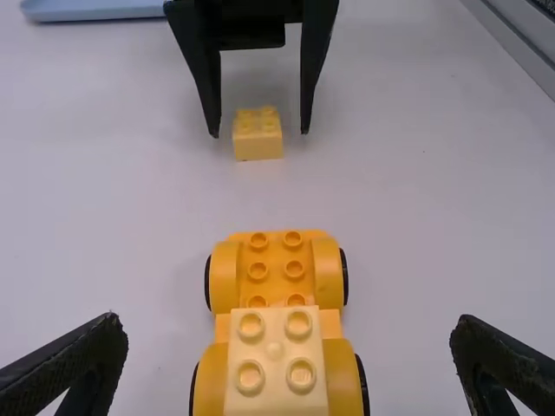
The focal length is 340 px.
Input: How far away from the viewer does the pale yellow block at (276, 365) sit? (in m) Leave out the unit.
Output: 0.109
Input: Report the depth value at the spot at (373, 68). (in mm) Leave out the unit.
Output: 305
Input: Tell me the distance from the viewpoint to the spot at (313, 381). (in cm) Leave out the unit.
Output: 10.4
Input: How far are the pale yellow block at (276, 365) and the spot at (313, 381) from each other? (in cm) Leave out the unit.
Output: 1.3
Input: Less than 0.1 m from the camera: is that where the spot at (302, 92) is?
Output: no
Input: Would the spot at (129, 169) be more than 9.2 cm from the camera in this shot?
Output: yes
